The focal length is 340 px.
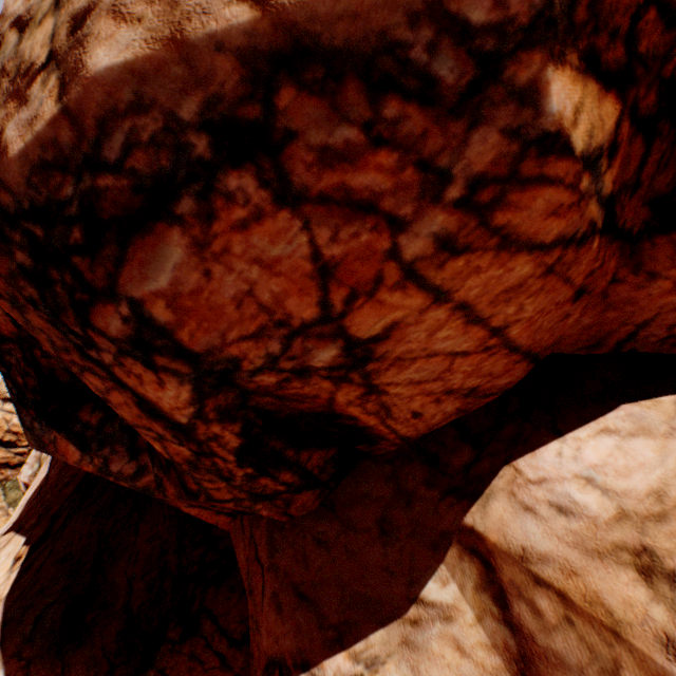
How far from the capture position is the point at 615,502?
3.25 metres

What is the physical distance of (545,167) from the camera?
2562mm

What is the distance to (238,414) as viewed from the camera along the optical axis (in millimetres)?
4059

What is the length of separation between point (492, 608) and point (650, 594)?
4.69 ft

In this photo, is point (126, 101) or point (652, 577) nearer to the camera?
point (126, 101)

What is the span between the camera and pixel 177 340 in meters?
3.37

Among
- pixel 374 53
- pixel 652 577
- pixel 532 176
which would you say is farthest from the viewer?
pixel 652 577

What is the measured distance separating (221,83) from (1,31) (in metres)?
2.91

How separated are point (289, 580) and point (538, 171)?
5.85 metres

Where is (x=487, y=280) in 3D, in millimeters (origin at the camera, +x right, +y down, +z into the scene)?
(1354, -522, 3062)

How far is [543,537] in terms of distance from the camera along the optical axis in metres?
3.40

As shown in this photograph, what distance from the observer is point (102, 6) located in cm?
252

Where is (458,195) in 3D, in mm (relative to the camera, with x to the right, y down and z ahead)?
(967, -1136, 2703)

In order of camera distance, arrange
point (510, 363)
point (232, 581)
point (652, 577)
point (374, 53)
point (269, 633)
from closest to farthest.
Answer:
point (374, 53), point (652, 577), point (510, 363), point (269, 633), point (232, 581)

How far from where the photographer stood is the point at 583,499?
340cm

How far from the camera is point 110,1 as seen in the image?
8.25ft

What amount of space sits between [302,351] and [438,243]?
1.60 meters

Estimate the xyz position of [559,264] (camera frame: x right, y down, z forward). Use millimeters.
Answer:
(2057, -683, 3143)

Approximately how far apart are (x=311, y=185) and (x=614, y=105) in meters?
2.51

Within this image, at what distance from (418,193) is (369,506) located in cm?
411

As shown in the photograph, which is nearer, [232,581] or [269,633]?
[269,633]

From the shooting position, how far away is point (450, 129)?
2.55 m

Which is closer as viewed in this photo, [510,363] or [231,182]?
[231,182]
